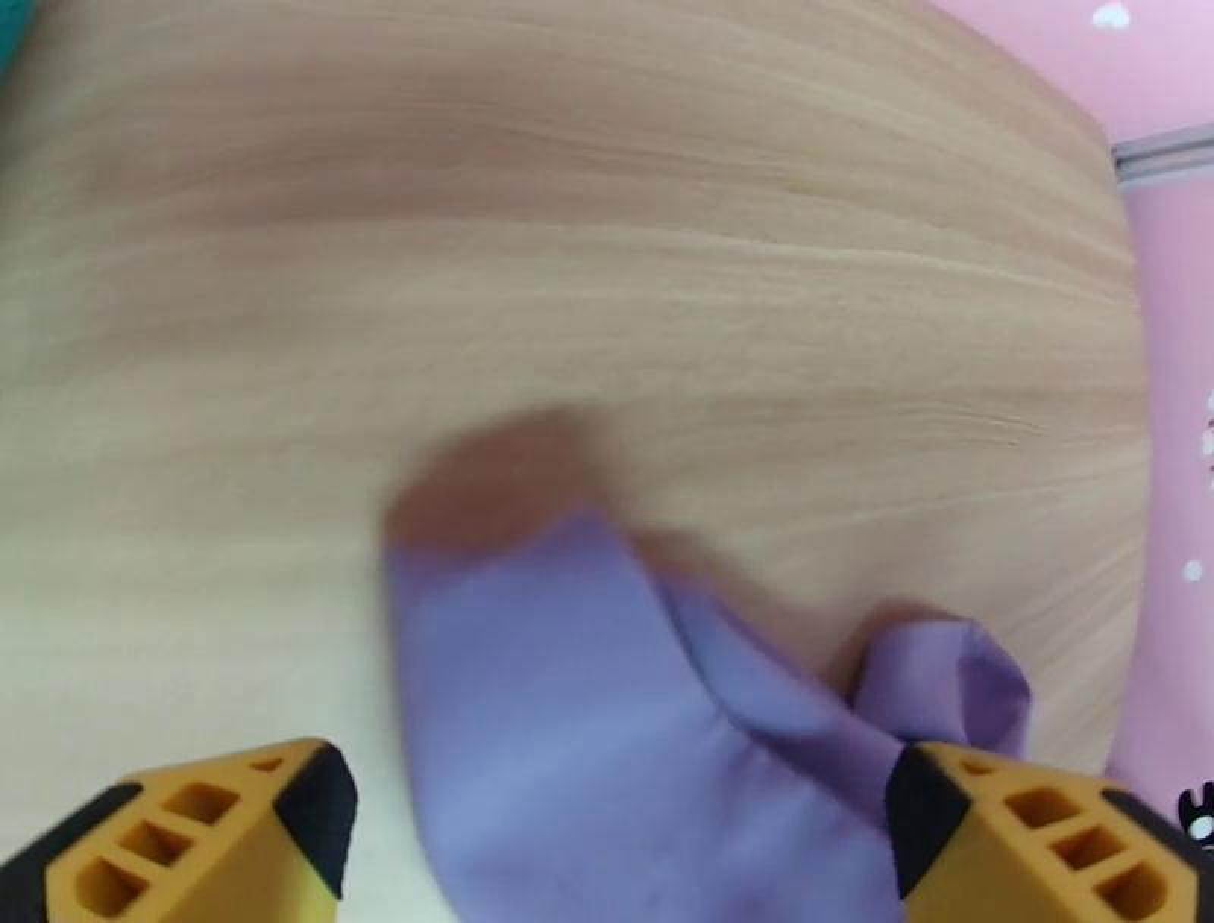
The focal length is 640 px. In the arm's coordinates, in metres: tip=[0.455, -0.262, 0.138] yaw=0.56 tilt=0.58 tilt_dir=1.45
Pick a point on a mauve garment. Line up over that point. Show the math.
Mauve garment: at (621, 761)
Going straight down, the gripper lands at: (478, 612)
Offset right in the image ≈ 0.046 m
Offset up in the image ≈ -0.057 m
Image right, in the arm's axes = (cos(yaw), sin(yaw)) = (cos(0.56), sin(0.56)) = (0.847, 0.531)
Image up, in the arm's axes = (-sin(yaw), cos(yaw)) = (-0.531, 0.847)
Move = offset right * image right + offset up * image up = 0.046 * (0.847, 0.531) + (-0.057) * (-0.531, 0.847) = (0.069, -0.024) m
New position = tip + move = (0.455, -0.262) + (0.069, -0.024) = (0.524, -0.286) m
Distance to move = sqrt(0.069^2 + (-0.024)^2) = 0.073 m
Lined up already (within 0.02 m)? 0.073 >= 0.02, so no
